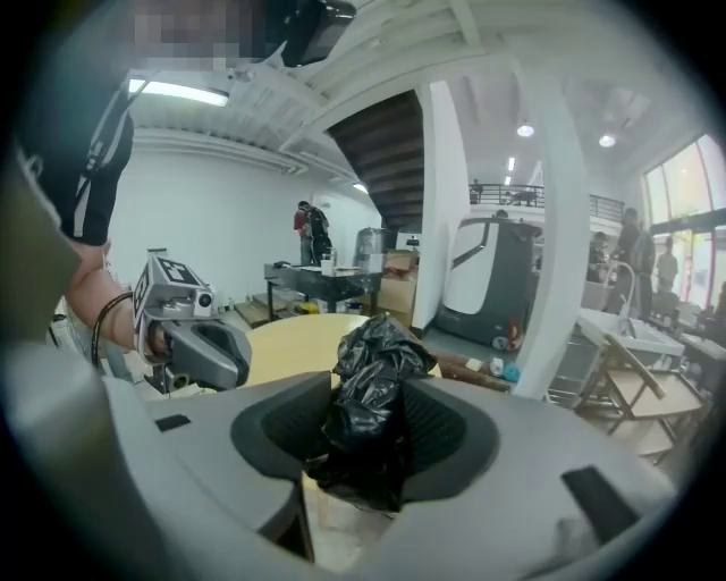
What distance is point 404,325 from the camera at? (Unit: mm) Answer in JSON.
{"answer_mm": 1435}

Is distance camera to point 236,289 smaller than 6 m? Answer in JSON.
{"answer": true}

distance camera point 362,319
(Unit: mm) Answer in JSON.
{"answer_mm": 691}

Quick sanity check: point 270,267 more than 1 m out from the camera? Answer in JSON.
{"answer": true}

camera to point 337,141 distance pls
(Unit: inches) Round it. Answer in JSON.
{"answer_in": 78}

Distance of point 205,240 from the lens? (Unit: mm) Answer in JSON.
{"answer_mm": 2014}

